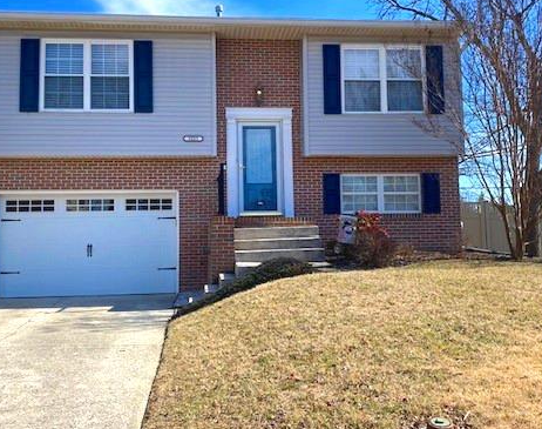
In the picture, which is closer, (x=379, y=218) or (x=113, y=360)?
(x=113, y=360)

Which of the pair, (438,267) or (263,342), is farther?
(438,267)

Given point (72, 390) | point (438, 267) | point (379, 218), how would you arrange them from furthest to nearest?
point (379, 218), point (438, 267), point (72, 390)

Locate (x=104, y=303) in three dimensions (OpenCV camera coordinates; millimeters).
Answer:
(-3010, 1612, 10851)

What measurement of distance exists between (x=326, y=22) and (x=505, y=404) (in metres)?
9.54

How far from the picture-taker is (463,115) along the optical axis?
38.6ft

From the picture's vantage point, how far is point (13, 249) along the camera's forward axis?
39.7 feet

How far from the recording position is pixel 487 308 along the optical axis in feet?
20.6

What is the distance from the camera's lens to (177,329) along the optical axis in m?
7.52

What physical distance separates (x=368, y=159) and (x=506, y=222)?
3.22 metres

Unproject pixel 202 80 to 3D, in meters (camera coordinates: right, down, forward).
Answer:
(-1.42, -2.77, 12.09)

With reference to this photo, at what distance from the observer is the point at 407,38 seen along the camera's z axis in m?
12.4

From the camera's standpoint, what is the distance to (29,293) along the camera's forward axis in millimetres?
12075

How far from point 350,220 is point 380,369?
679cm

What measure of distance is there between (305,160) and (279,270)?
12.3 ft

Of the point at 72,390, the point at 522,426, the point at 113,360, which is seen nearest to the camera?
the point at 522,426

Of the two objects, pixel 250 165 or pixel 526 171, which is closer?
pixel 526 171

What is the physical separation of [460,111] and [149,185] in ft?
21.6

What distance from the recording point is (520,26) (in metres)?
10.4

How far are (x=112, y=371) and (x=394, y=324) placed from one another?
2.87 meters

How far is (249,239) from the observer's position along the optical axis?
1072 centimetres

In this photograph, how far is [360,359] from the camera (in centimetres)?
510

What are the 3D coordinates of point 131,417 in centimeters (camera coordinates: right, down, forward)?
(-111, 161, 480)
